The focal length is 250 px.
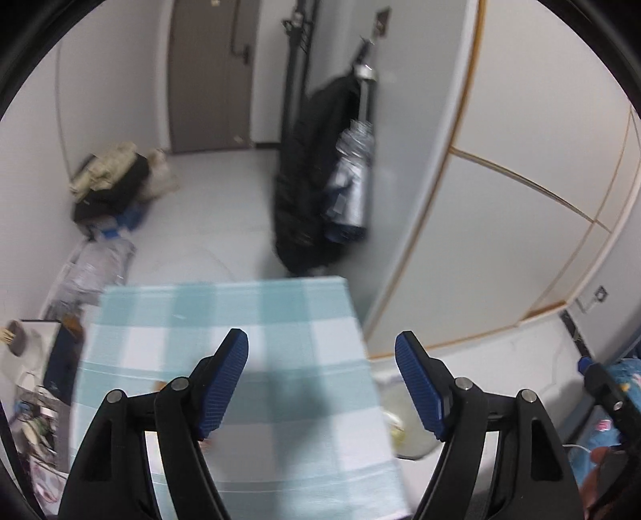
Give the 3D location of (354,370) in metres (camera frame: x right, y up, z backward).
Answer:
(0.046, -0.129, -0.307)

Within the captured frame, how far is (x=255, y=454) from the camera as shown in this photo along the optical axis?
216 mm

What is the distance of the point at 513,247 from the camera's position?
40.3 cm

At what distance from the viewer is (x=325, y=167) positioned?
41.4cm

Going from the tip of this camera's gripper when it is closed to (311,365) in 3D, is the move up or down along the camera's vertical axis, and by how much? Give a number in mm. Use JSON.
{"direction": "down", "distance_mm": 86}

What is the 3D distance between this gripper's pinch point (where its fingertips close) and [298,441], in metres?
0.191

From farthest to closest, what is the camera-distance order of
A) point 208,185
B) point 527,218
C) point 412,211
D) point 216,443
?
1. point 208,185
2. point 527,218
3. point 412,211
4. point 216,443

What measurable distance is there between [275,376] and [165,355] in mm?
158

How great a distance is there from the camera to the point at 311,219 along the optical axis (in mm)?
478

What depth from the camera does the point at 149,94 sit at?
1309 mm

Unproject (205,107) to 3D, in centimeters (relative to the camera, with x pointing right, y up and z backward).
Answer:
(-105.7, 154.1, -173.1)

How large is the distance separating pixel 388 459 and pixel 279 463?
126 millimetres

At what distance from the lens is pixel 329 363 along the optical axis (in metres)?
0.311

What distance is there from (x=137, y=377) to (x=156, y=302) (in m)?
0.131

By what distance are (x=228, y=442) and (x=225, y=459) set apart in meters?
0.023

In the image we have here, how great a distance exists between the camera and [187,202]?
1.328 m

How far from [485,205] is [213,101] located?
2377mm

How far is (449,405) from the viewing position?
6.2cm

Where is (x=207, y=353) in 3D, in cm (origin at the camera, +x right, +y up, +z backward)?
(-15.0, -10.9, -29.6)

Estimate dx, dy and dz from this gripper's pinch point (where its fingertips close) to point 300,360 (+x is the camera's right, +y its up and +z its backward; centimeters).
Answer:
(-2.5, -8.1, -17.9)

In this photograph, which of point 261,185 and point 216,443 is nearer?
point 216,443

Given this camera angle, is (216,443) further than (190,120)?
No

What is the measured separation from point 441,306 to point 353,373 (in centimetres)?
31.7

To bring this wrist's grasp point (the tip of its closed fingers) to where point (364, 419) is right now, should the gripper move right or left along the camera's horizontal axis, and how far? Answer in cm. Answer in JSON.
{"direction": "right", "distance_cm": 5.5}

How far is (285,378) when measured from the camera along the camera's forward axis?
0.952 ft

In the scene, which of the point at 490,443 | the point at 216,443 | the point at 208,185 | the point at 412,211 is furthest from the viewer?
the point at 208,185

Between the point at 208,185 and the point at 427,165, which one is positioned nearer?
the point at 427,165
